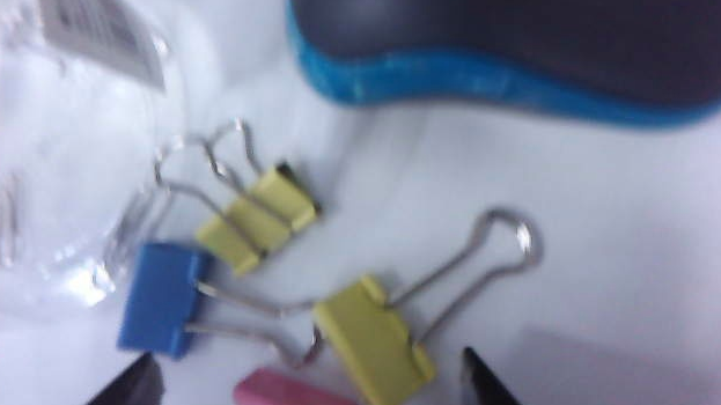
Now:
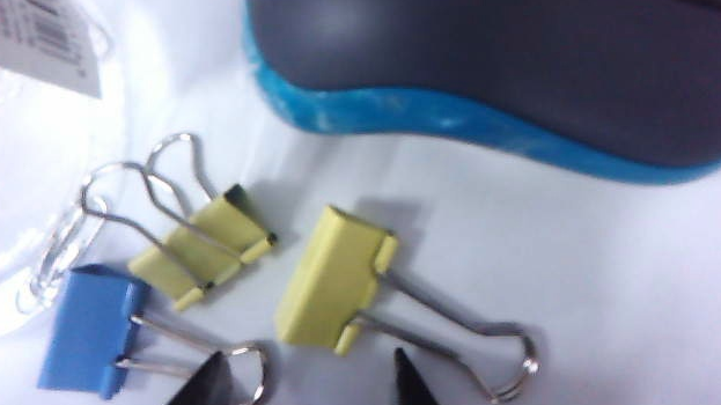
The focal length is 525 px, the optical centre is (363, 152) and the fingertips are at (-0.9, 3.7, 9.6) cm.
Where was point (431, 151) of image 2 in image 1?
[457, 118]
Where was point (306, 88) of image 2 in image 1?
[343, 64]
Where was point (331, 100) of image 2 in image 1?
[366, 72]
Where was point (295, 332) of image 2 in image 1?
[339, 295]
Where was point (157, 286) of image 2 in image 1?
[219, 254]
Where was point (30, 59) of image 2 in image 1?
[108, 54]
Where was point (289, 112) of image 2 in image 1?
[329, 89]
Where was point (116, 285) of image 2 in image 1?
[182, 254]
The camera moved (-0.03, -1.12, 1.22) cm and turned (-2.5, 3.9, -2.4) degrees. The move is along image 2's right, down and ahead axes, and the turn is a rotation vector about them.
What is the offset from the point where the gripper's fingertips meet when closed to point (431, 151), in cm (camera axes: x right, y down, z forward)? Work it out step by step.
In image 1: (457, 118)
Lens distortion: small
Corrected for the turn = (457, 118) rotated by (2.5, -3.9, 2.4) degrees = (423, 99)
Shift in y = 99 - 151 = -52 px
Pixels from centre = 99 - 152 = -53 px
Depth = (focal length * move down - pixels from centre * move ahead) / shift = (525 * (-1.12) - (-53) * 1.22) / (-52) = (-588 - (-64.66)) / (-52) = -523.34 / (-52) = 10.1 cm
Right of the camera = (x - centre x) * depth / focal length = (431 - 363) * 10.1 / 525 = 1.3 cm
Down from the camera = (y - centre y) * depth / focal length = (151 - 152) * 10.1 / 525 = 0.0 cm
Offset = (right, down, depth) - fingertips = (1.3, 0.0, 10.1) - (-0.9, 3.7, 9.6) = (2.2, -3.7, 0.5) cm
Would closing now pinch that exact spot? no
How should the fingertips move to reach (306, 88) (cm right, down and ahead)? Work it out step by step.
In image 1: (343, 64)
Lens distortion: small
Corrected for the turn = (343, 64) rotated by (2.5, -3.9, 2.4) degrees = (311, 38)
Shift in y = 38 - 88 = -50 px
Pixels from centre = 38 - 152 = -114 px
Depth = (focal length * move down - pixels from centre * move ahead) / shift = (525 * (-1.12) - (-114) * 1.22) / (-50) = (-588 - (-139.08)) / (-50) = -448.92 / (-50) = 9.0 cm
Right of the camera = (x - centre x) * depth / focal length = (306 - 363) * 9.0 / 525 = -1.0 cm
Down from the camera = (y - centre y) * depth / focal length = (88 - 152) * 9.0 / 525 = -1.1 cm
Offset = (right, down, depth) - fingertips = (-1.0, -1.1, 9.0) - (-0.9, 3.7, 9.6) = (-0.1, -4.8, -0.6) cm
Would closing now pinch that exact spot? no
